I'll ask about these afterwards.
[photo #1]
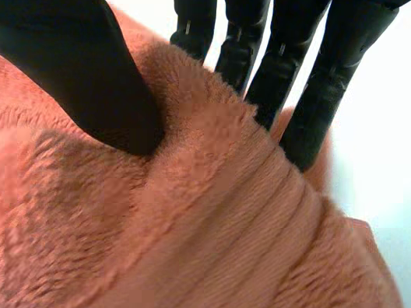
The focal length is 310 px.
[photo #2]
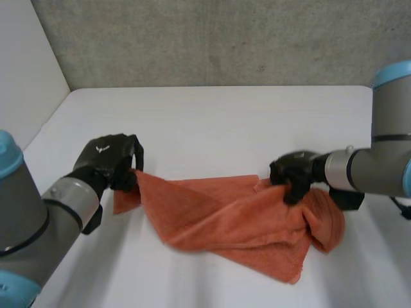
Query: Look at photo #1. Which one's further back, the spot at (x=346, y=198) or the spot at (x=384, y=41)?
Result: The spot at (x=384, y=41).
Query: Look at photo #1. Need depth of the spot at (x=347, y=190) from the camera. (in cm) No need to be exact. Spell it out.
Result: Thirty-seven centimetres.
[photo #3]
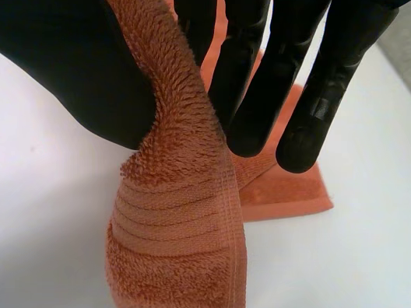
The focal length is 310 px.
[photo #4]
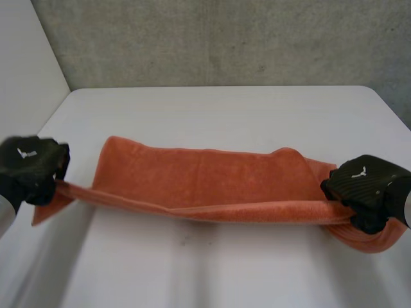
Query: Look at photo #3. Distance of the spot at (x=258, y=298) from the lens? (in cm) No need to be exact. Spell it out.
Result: Thirty-two centimetres.
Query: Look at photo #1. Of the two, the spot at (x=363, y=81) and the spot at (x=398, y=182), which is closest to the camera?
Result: The spot at (x=398, y=182).
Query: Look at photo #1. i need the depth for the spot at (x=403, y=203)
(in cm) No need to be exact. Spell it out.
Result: Thirty-six centimetres.
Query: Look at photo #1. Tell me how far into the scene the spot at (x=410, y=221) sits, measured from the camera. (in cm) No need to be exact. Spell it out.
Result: Thirty-five centimetres.
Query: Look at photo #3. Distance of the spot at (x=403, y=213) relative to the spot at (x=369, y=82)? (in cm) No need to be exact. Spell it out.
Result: Twenty-eight centimetres.
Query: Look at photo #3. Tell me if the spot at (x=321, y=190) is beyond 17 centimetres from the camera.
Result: Yes.
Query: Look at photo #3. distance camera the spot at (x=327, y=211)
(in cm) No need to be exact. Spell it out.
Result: Forty-one centimetres.
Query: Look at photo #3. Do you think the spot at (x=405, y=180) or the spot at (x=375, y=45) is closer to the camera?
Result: The spot at (x=405, y=180).
